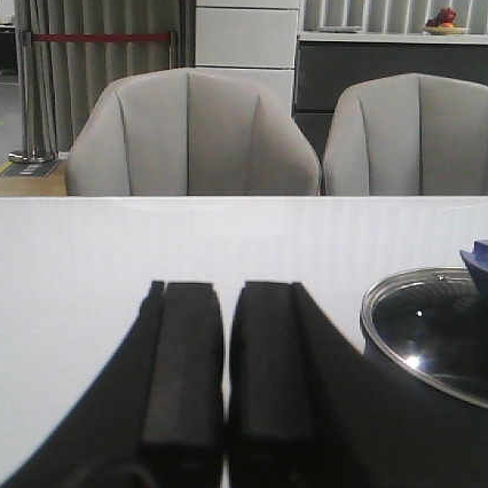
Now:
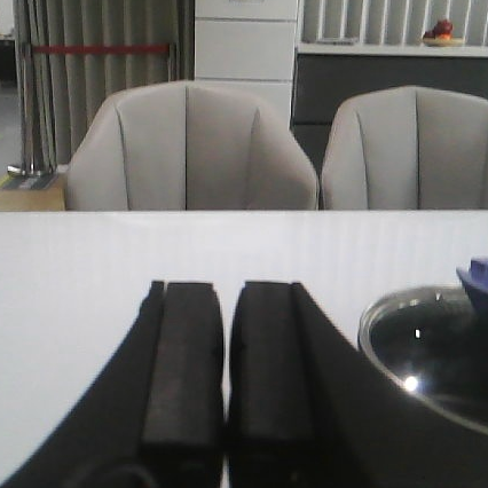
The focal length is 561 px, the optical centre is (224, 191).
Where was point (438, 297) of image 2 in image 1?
[440, 278]
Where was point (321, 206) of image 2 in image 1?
[323, 192]
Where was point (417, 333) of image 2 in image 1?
[419, 314]
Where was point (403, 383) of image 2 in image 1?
[405, 361]
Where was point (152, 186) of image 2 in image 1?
[154, 172]
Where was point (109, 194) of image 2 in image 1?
[111, 179]
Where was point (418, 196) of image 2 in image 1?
[420, 182]
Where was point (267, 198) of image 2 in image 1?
[269, 185]
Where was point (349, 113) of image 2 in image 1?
[352, 101]
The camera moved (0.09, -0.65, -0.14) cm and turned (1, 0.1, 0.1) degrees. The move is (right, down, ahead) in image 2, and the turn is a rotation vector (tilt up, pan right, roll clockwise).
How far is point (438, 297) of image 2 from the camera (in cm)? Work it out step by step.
Match in image 1: (440, 278)
Lens distortion: small
With the camera's turn undone = (440, 278) rotated by (-1, -0.1, -0.1) degrees = (440, 288)
Shift in y = 288 − 297 = -9 px, too small to triangulate
Depth ≈ 42.5 cm
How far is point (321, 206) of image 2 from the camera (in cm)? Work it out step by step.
Match in image 1: (323, 192)
Lens distortion: small
With the camera's turn undone = (323, 192) rotated by (-1, -0.1, -0.1) degrees = (322, 202)
Shift in y = 202 − 206 = -4 px, too small to triangulate
Depth ≈ 112.8 cm
